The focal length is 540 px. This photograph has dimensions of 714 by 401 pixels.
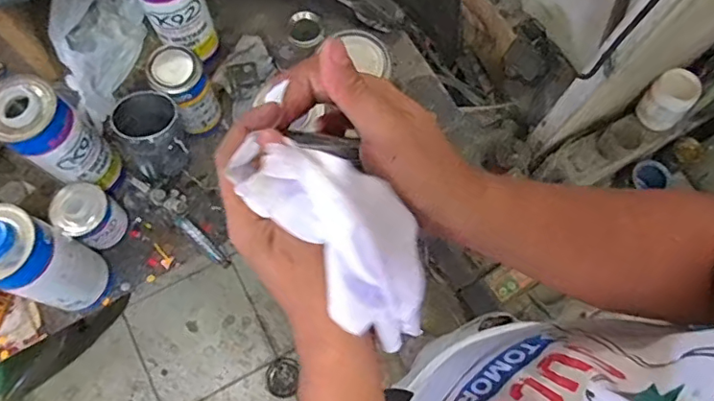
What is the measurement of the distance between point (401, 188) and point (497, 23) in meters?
1.35

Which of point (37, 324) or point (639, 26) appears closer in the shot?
point (37, 324)

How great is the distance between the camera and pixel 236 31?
35.25 inches

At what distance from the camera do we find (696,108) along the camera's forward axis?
1392mm

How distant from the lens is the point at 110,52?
82.5 centimetres

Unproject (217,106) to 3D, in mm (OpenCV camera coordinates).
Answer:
(-205, -137, 792)

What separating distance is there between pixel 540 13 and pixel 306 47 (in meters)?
0.94

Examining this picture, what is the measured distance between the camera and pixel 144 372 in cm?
138.3

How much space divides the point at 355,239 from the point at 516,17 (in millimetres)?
1428

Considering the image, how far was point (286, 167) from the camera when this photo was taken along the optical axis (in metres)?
0.26

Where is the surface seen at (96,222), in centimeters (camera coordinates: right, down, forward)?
(-34.5, 2.9, 71.4)

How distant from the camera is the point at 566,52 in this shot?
156.0cm

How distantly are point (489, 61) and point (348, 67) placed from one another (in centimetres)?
144.6

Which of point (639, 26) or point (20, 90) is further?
point (639, 26)

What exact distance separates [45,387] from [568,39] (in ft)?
5.50

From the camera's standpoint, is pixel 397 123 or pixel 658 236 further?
pixel 658 236

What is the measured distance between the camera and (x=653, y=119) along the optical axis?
138.9 centimetres

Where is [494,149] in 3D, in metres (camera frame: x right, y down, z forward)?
(0.392, -0.146, 1.536)

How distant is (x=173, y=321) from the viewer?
141.4 centimetres

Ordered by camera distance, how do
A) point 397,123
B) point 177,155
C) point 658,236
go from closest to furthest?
1. point 397,123
2. point 658,236
3. point 177,155

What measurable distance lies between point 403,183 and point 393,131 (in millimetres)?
29

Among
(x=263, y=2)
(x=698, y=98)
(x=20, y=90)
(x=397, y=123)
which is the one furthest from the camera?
(x=698, y=98)

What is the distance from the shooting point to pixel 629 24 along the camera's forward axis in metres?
0.95
